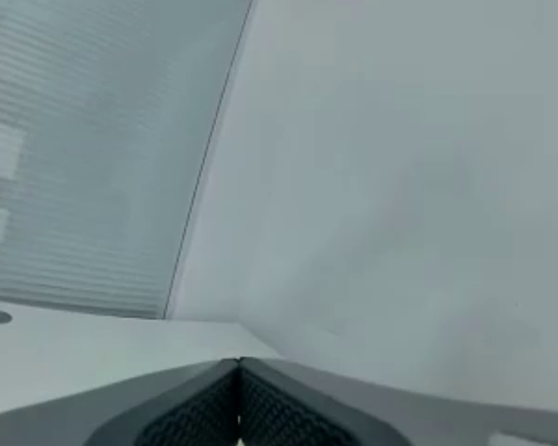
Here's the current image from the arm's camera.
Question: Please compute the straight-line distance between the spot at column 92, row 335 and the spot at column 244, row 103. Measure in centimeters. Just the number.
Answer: 85.6

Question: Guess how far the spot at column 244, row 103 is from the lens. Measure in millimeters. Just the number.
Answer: 936

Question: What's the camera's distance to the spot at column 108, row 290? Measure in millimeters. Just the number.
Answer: 728

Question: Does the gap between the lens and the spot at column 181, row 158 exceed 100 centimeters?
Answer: No

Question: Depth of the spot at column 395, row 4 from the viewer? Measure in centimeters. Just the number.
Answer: 78.8

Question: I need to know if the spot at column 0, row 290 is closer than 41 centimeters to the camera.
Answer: No

